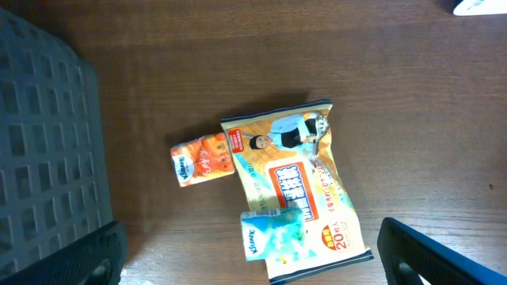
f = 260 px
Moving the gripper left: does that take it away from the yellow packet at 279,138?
yep
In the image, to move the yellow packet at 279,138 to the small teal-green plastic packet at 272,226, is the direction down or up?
down
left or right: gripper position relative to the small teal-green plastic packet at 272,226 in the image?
left
